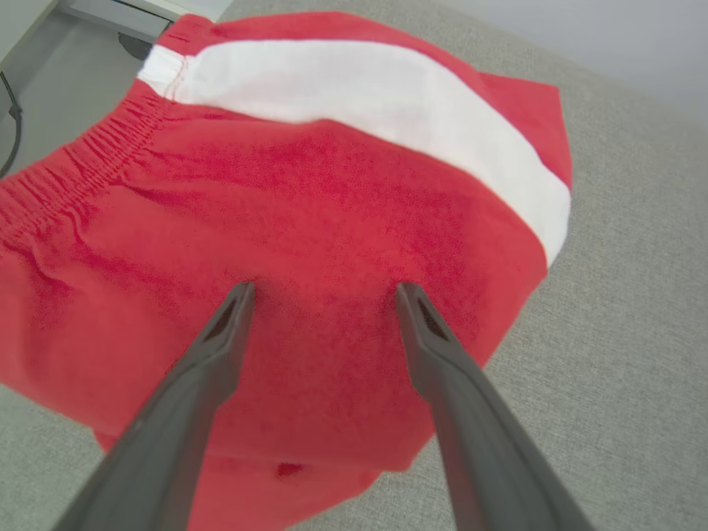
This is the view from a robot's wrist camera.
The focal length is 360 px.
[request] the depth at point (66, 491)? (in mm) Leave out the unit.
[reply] 157
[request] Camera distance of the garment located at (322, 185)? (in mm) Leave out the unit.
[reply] 122
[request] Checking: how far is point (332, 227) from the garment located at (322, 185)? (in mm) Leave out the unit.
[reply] 15
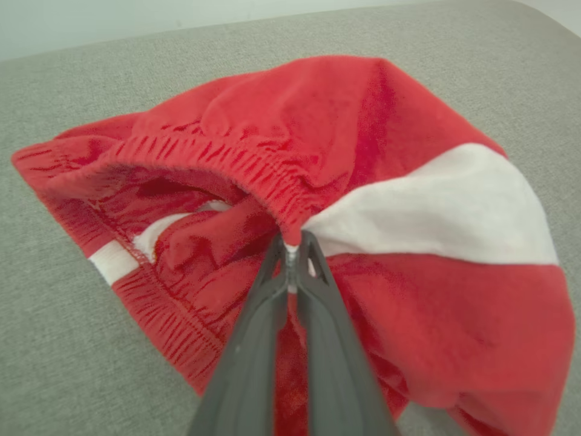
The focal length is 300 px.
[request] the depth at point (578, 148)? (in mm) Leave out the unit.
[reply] 238
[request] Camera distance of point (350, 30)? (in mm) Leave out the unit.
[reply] 304
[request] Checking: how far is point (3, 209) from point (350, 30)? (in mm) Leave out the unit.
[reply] 327
